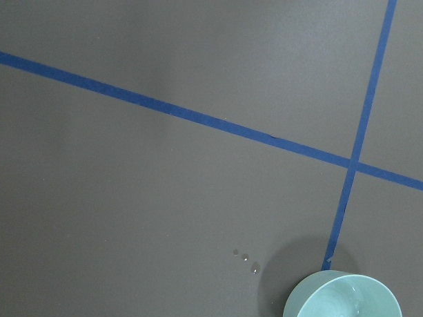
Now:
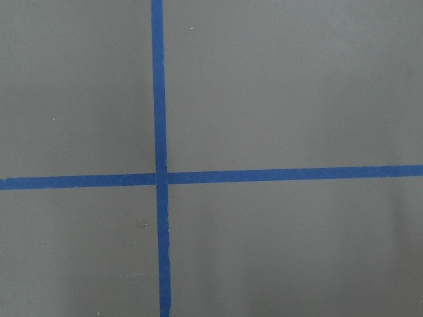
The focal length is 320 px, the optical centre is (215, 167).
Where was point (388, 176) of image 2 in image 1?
[173, 116]
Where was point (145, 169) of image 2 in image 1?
out of view
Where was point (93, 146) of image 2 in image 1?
out of view
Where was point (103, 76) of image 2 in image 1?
out of view
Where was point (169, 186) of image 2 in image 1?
out of view
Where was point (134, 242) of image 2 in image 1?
out of view
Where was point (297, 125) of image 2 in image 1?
[102, 40]
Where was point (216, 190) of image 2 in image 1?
[1, 73]
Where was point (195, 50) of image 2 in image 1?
out of view
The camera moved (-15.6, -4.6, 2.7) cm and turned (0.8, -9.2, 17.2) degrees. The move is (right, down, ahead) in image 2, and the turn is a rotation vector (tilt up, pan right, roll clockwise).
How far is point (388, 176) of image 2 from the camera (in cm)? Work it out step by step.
Same point in image 1: (173, 116)
Lens distortion: small
Without the rotation = (173, 116) rotated by (-0.8, 9.2, -17.2) degrees = (212, 128)
Parallax in x = 212 − 388 = -176 px
Pixels from centre = 212 − 215 = -3 px
Depth = (focal length × move right − pixels from centre × move ahead) ÷ parallax = (320 × (-15.6) − (-3) × 2.7) ÷ (-176) = (-4992 − (-8.1)) ÷ (-176) = -4983.9 ÷ (-176) = 28.3 cm
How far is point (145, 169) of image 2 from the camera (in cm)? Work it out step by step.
Same point in image 1: out of view, so can't triangulate
Depth by eye ≈ 27.8 cm
